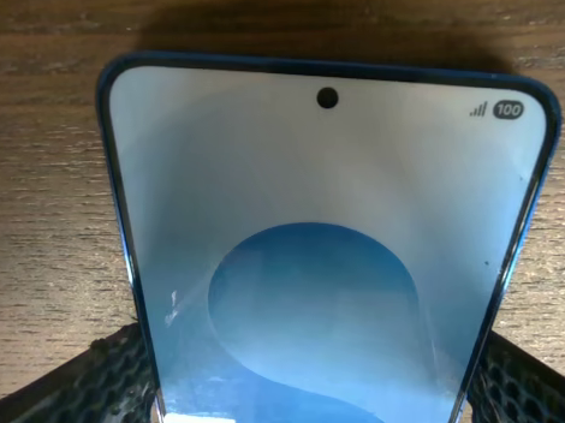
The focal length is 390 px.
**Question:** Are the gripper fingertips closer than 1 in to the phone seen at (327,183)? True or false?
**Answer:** false

